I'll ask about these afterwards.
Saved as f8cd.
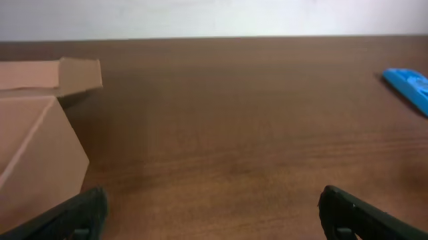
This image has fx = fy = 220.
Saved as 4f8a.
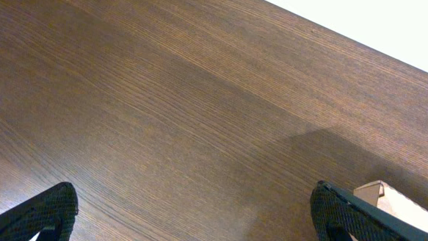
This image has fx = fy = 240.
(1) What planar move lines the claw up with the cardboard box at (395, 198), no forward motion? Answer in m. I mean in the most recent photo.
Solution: 0.24 m to the right and 0.15 m down to line up with the cardboard box at (395, 198).
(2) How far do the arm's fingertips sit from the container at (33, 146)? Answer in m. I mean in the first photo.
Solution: That's about 0.16 m.
